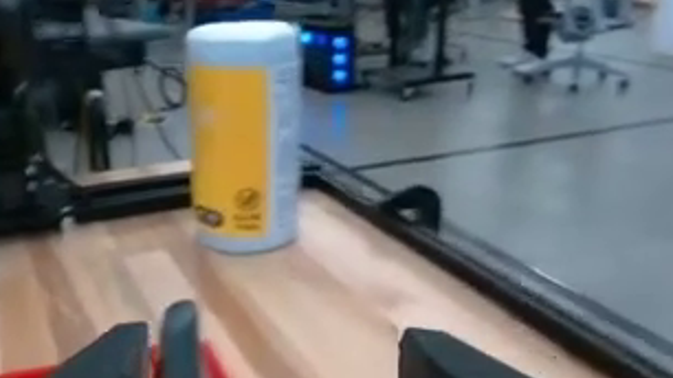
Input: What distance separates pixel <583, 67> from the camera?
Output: Approx. 18.6 ft
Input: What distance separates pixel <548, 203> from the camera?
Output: Approx. 10.8 ft
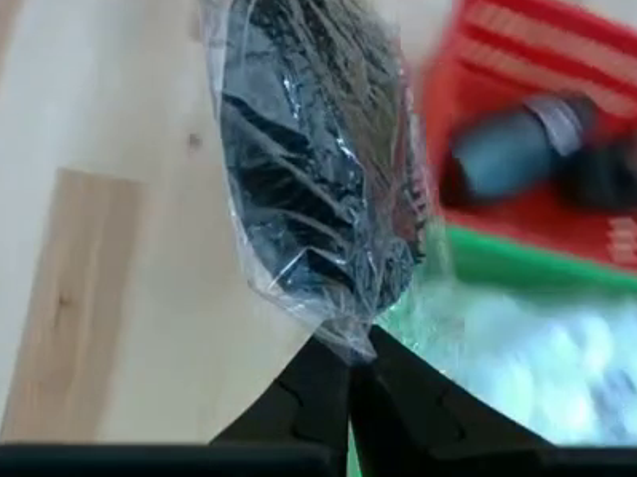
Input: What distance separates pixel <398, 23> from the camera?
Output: Approx. 0.9 ft
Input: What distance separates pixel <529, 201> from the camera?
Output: Approx. 0.9 ft
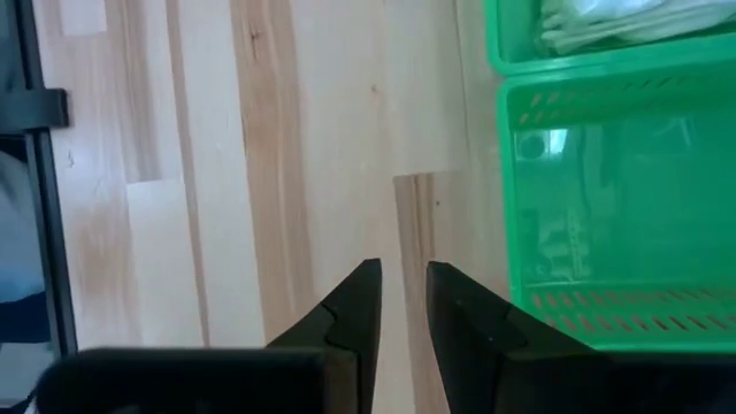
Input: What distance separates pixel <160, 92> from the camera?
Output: Approx. 0.8 ft
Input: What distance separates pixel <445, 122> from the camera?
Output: Approx. 0.7 ft
